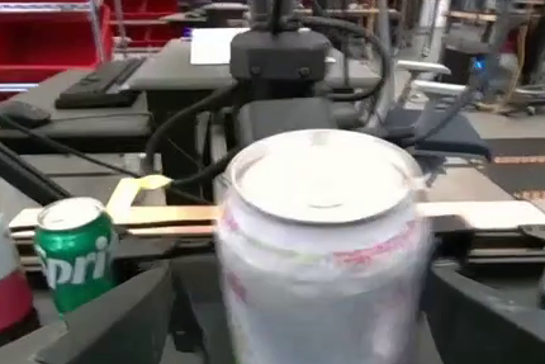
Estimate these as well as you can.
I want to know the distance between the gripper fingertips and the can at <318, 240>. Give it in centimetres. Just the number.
1.3
